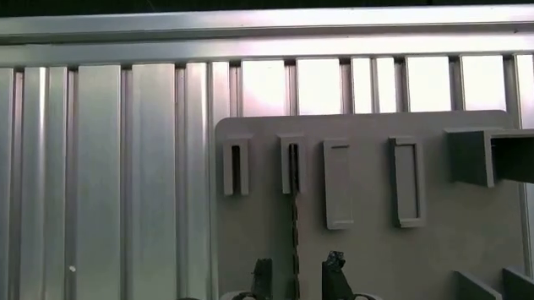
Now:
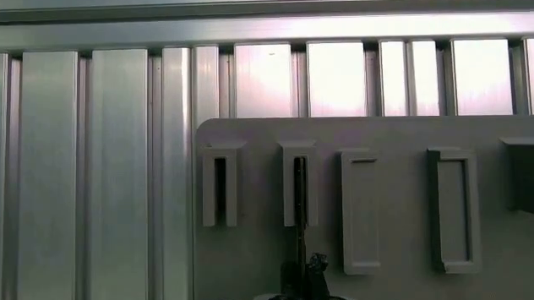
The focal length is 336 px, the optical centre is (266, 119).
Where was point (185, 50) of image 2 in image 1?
[203, 64]
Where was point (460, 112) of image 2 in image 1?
[412, 110]
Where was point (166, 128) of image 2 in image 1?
[190, 124]
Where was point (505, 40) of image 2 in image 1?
[447, 57]
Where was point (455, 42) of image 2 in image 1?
[409, 59]
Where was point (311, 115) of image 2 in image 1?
[299, 113]
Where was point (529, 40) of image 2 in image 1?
[464, 57]
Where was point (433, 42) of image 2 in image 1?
[392, 58]
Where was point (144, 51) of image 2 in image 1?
[172, 65]
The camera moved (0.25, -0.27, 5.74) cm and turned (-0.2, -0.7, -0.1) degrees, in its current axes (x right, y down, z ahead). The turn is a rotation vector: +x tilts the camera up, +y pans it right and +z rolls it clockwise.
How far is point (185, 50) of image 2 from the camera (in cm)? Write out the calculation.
In image 1: (203, 64)
Lens distortion: small
Without the rotation = (203, 64) rotated by (0.2, 0.7, 0.1) degrees = (207, 63)
Shift in x = 207 - 185 = 22 px
Pixels from centre = 207 - 266 = -59 px
Depth = (focal length * move right - pixels from centre * move ahead) / shift = (336 * 0.25 - (-59) * 5.74) / 22 = (84 - (-338.66)) / 22 = 422.66 / 22 = 19.2 cm
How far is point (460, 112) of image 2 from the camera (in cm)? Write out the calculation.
In image 1: (412, 110)
Lens distortion: small
Without the rotation = (412, 110) rotated by (0.2, 0.7, 0.1) degrees = (417, 109)
Shift in x = 417 - 460 = -43 px
Pixels from centre = 417 - 266 = 151 px
Depth = (focal length * move right - pixels from centre * move ahead) / shift = (336 * 0.25 - 151 * 5.74) / (-43) = (84 - 866.74) / (-43) = -782.74 / (-43) = 18.2 cm
